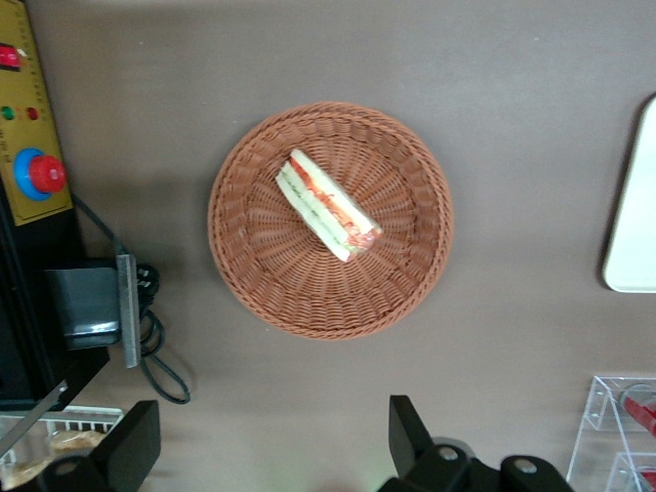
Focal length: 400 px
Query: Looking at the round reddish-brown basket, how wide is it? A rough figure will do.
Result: About 294 millimeters
